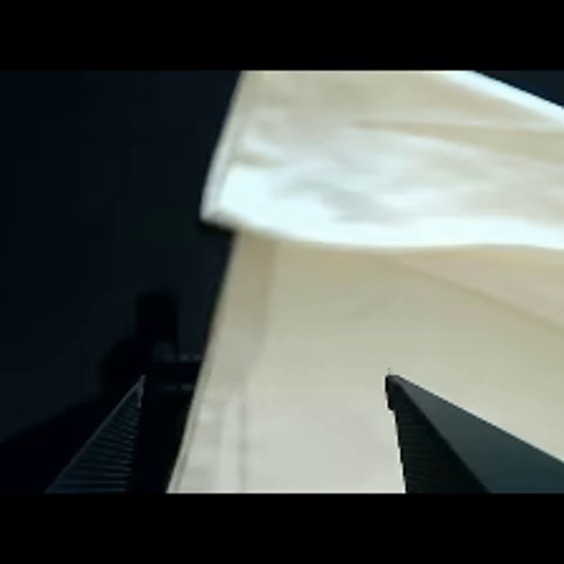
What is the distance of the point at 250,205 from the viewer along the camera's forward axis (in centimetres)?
34.9

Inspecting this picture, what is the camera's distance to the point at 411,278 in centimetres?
36.1

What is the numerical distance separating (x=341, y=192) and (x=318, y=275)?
5.2cm

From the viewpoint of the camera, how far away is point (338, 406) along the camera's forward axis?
0.351 meters

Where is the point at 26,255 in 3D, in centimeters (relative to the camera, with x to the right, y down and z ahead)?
(-12.9, -2.0, 33.1)

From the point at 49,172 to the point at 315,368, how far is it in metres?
0.186

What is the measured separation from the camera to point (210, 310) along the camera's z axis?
1.124 ft

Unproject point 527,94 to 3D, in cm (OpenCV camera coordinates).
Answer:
(16.7, -12.5, 38.1)

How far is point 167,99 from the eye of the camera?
0.348m

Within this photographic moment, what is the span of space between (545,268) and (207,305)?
0.684ft

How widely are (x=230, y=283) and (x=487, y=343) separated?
0.522ft

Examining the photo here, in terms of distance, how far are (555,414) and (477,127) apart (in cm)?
18.3

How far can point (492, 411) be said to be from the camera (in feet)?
1.194

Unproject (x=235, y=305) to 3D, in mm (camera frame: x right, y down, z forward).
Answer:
(-16, 8, 344)

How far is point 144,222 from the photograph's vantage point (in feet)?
1.117

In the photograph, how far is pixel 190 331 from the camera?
0.341 m

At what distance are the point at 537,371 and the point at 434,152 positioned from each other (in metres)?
0.148

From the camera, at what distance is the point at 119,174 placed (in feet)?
1.118
